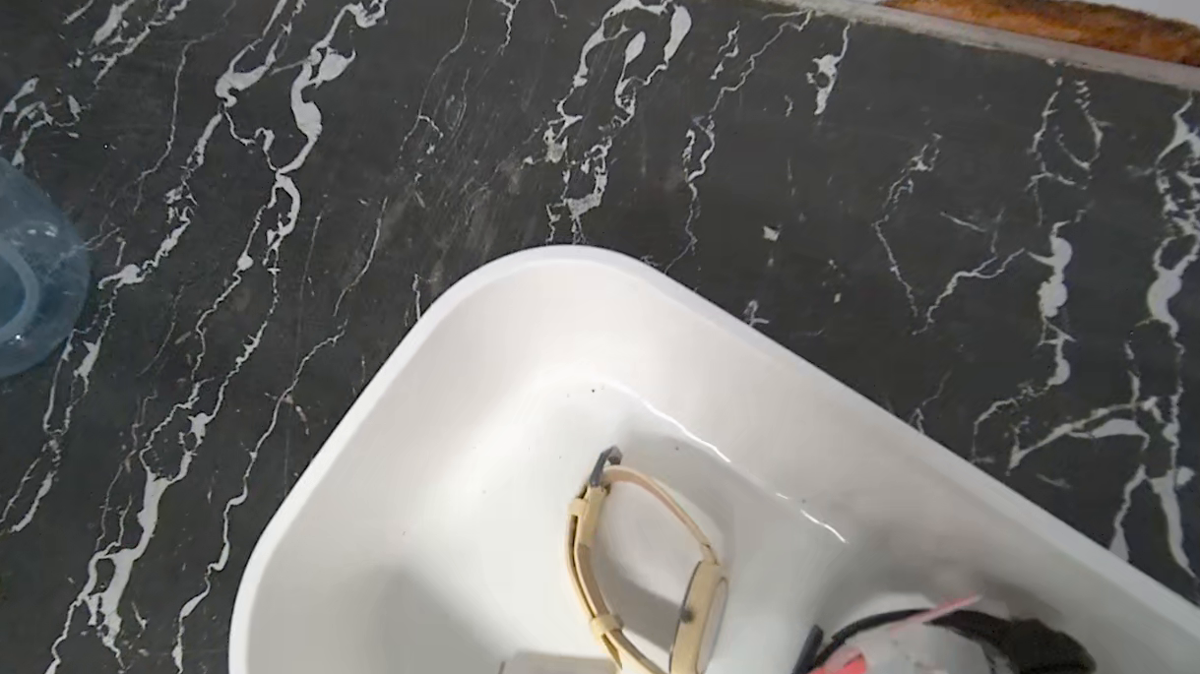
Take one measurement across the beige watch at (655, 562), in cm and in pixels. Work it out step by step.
Physical span ≈ 4.8 cm
Edges: (586, 613), (701, 530)
Span in the image = √((701 − 586)² + (613 − 530)²) = 142 px
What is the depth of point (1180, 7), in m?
0.257
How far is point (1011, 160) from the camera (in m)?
0.248
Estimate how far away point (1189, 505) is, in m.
0.210
